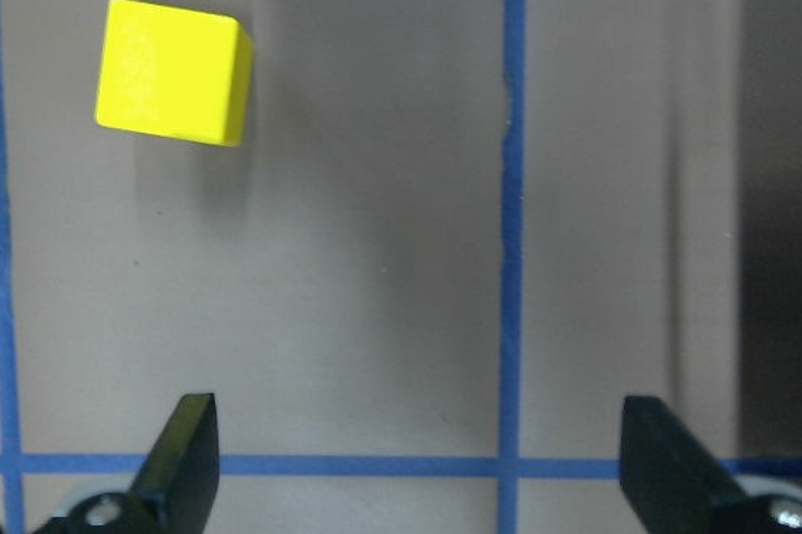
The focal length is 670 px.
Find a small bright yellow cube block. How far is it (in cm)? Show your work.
Pixel: (177, 64)
Edge pixels: (164, 136), (184, 9)
Size in the image = √((184 - 164)² + (136 - 9)²) = 129 px
Real size ≈ 4.9 cm
Distance = focal length × real size / size in the image = 670 × 4.9 / 129 = 25.4 cm
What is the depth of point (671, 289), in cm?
31.7
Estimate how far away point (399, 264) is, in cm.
31.5
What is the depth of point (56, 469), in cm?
32.4
